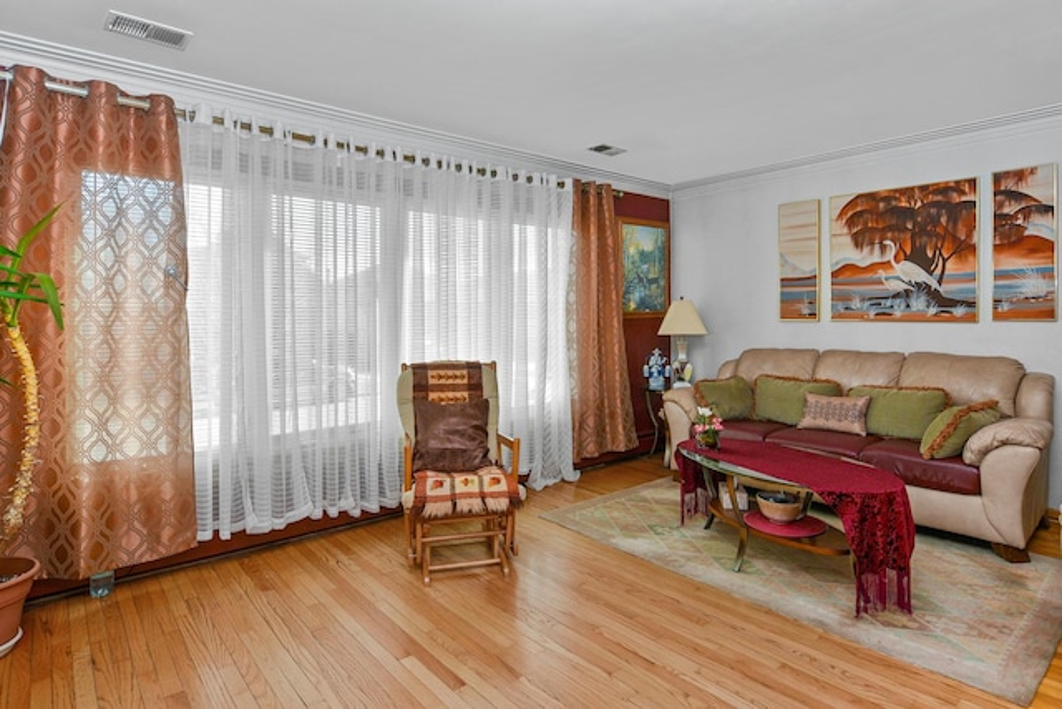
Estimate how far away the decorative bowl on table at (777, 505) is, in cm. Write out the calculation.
Edge pixels: (757, 507), (803, 507)
True size ≈ 24.8 cm
Size in the image = 803 − 757 = 46 px
Focal length ≈ 630 px
Depth = focal length × true size ÷ size in the image = 630 × 24.8 ÷ 46 = 339.7 cm
